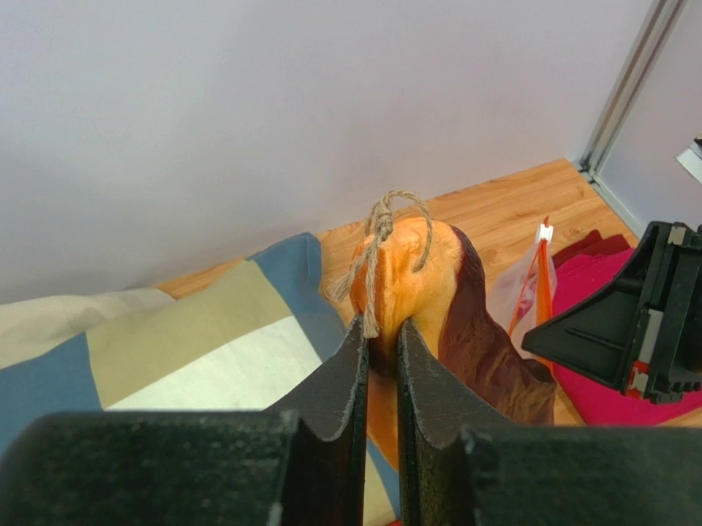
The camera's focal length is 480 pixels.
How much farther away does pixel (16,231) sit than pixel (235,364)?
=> 91 mm
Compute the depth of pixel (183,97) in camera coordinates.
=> 509 mm
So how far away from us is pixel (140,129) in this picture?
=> 521 mm
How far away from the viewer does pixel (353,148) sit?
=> 646 mm
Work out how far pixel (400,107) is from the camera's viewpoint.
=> 619 mm
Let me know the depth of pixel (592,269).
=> 658 mm
